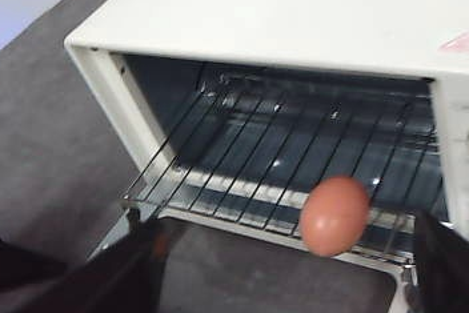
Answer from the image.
> Not the length, the width: how wide is the egg?
4.6 cm
> What distance is there between the red warning label at 468,41 and the egg at 335,215?
15.2 cm
> Checking: how far is the red warning label from my camera right now?
34.0 cm
